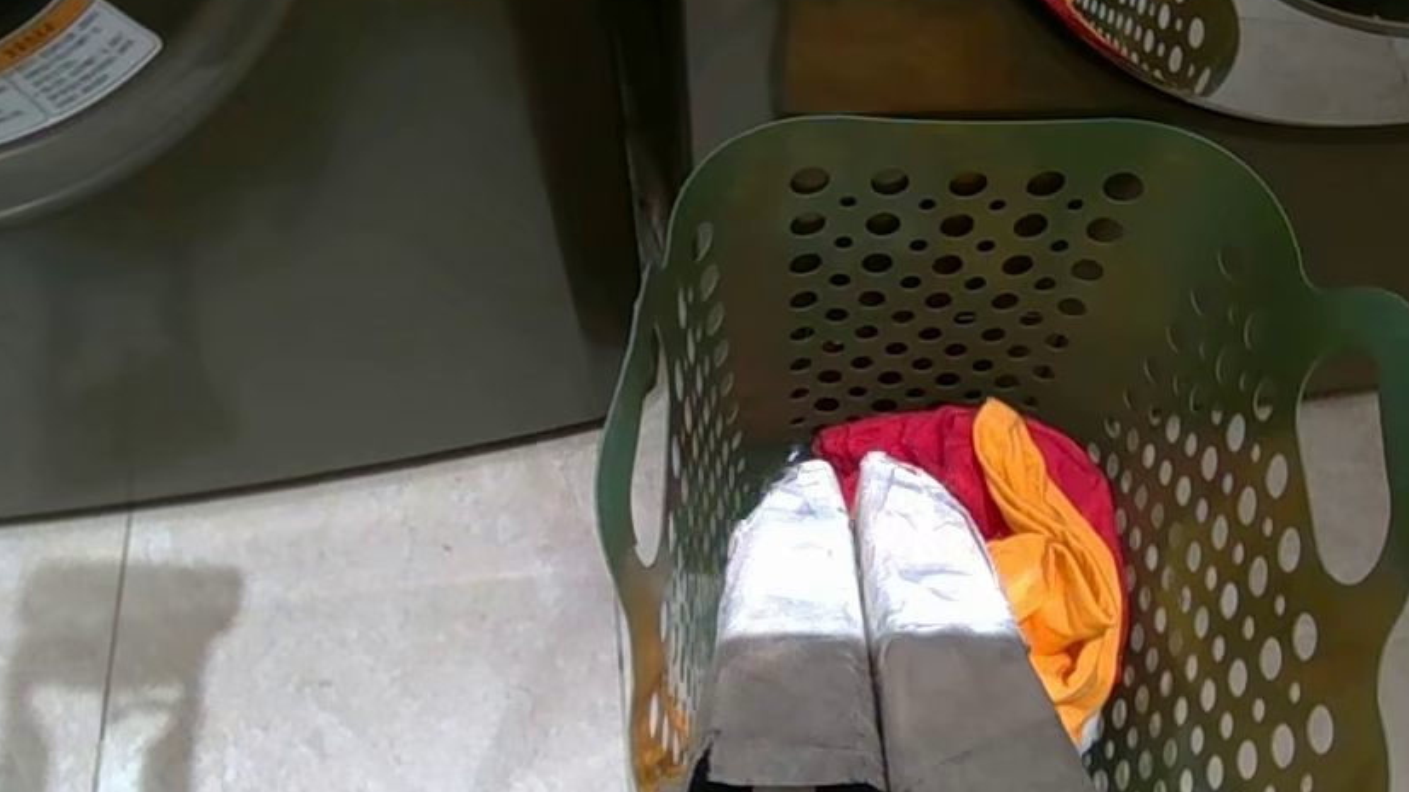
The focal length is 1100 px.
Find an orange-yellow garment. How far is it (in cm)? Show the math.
Position in the image: (1053, 561)
Endpoints: (990, 400), (1107, 696)
Apparent size = sqrt((1107 - 990)^2 + (696 - 400)^2) = 318 px
True size ≈ 18.5 cm
Depth = focal length * true size / apparent size = 1100 * 18.5 / 318 = 64.0 cm
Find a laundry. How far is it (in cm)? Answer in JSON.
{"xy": [1016, 470], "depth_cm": 64.9}
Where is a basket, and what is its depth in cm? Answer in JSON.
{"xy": [917, 263], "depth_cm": 61.5}
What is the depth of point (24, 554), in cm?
78.6
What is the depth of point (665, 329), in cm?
51.7
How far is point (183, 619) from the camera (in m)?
0.765
